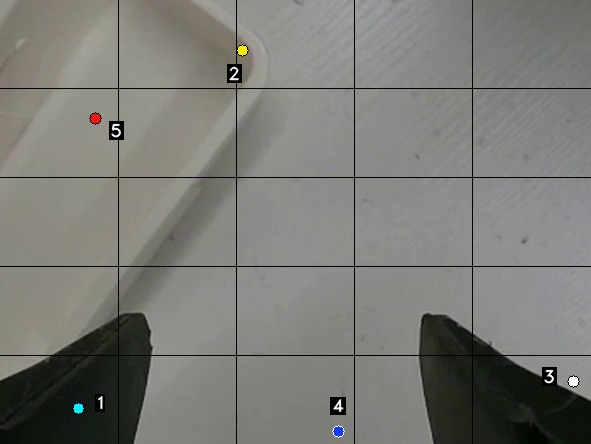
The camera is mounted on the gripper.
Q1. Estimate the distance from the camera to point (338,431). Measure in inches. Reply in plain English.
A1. The z-distance from the camera to point (338,431) is 12.2 inches.

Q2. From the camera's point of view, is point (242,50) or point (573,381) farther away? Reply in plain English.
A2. Given point (573,381) and point (242,50), the farther one from the lens is point (573,381).

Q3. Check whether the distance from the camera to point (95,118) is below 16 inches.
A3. Yes

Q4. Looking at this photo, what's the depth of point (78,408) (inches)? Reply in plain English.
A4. The camera depth at point (78,408) is 4.1 inches.

